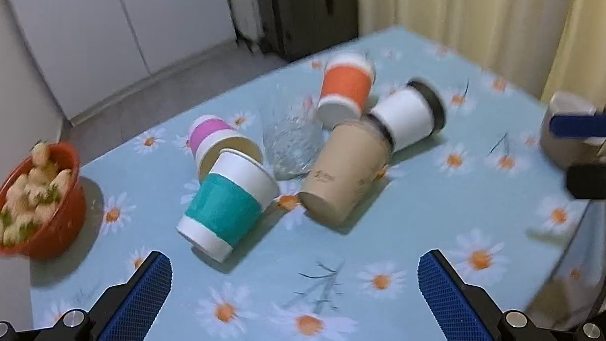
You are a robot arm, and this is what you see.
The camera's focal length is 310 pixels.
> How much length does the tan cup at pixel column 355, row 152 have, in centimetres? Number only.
10.7
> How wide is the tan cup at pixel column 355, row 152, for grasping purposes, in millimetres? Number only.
56
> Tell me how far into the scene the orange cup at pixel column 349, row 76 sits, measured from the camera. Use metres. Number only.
0.381
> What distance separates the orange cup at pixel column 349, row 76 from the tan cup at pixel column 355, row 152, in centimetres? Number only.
13.8
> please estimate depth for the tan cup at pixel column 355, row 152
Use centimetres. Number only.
29.0
